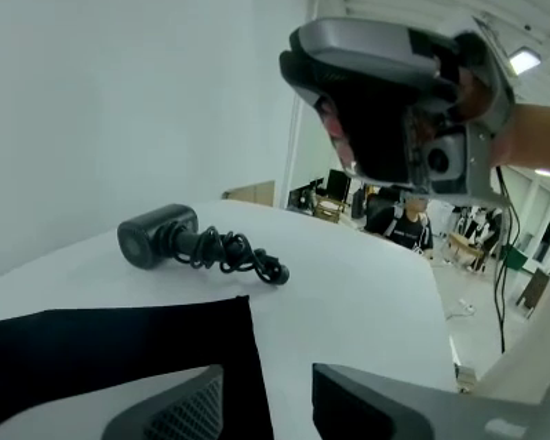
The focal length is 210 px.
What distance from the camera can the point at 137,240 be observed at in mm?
241

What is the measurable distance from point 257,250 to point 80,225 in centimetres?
45.5

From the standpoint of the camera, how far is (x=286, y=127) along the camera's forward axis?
4.583 feet

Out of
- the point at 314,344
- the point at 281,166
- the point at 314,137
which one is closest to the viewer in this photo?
the point at 314,344

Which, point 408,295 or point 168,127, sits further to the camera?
point 168,127

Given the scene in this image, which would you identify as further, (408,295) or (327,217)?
(327,217)

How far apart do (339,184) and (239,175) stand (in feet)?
8.003

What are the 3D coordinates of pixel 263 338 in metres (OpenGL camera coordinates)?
(-0.011, -0.113, -0.178)

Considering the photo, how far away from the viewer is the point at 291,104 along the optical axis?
4.560 ft

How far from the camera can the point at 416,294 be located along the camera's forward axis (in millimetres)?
272

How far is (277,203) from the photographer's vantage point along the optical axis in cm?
155.8

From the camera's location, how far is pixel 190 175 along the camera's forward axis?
72.4cm

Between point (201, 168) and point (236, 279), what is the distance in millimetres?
610

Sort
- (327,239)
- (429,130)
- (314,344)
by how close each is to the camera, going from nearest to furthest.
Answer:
(429,130), (314,344), (327,239)

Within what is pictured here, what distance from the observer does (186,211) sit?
1.046 feet

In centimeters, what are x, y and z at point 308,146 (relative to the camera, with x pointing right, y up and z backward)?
(40.5, 91.4, -258.6)

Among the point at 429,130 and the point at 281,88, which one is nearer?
the point at 429,130

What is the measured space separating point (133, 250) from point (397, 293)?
15.05 inches

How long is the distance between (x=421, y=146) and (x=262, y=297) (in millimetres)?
216

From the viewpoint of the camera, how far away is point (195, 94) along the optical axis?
0.650 metres

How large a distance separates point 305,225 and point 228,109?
0.625m

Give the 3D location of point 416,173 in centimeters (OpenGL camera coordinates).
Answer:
(10.6, 3.9, -14.2)

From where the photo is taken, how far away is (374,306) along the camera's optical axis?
23.7cm
